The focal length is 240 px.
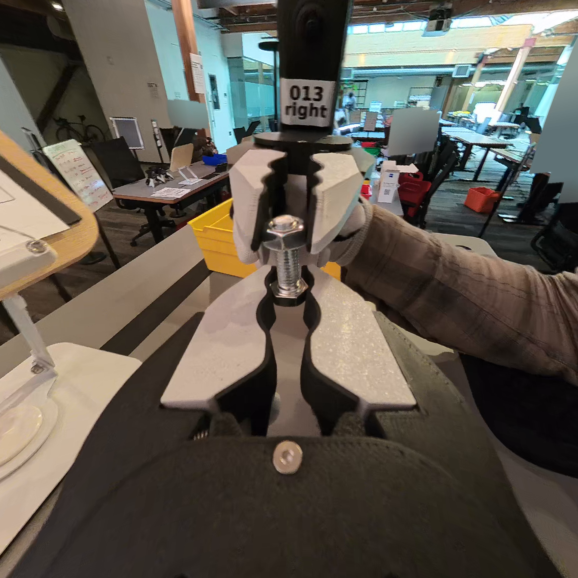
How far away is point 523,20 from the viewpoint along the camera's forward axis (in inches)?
184.28

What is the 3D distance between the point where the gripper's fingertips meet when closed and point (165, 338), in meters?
0.286

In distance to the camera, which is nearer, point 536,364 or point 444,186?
point 536,364

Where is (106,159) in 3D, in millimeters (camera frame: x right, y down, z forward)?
(-1866, -1326, 2475)

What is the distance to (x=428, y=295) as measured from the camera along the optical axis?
0.855 ft

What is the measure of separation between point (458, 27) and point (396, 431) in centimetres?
800.6

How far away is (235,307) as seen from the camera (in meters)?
0.096

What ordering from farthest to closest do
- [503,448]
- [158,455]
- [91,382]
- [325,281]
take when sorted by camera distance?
[91,382], [503,448], [325,281], [158,455]

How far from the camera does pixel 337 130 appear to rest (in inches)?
121.37

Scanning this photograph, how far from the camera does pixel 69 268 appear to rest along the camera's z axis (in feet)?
8.401

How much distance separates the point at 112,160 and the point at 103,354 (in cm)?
307.9

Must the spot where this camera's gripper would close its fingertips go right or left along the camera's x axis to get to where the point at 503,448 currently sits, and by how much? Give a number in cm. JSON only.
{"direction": "right", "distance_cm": 21.2}

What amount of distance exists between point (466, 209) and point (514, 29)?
4296mm

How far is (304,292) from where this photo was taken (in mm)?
108

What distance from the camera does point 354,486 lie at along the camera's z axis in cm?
4.5

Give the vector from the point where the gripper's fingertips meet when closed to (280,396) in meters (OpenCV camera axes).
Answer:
(-0.010, 0.135, 0.139)

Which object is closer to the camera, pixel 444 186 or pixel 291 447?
pixel 291 447

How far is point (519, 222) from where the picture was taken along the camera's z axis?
340.1cm

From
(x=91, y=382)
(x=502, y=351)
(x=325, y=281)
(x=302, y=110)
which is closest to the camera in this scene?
(x=325, y=281)

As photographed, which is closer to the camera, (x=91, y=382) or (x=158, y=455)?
(x=158, y=455)

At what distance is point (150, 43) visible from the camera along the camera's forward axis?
4941 mm

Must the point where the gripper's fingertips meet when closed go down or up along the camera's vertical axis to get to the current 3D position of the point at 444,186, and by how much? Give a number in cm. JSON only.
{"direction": "up", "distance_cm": 206.7}

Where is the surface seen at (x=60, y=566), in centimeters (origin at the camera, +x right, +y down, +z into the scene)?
(-3.5, 4.2, 3.7)

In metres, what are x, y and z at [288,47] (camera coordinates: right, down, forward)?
(0.000, -0.156, 0.156)

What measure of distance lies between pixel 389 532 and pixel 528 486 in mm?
296

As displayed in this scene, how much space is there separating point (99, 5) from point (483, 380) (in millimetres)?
8201

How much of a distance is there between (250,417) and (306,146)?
0.258 m
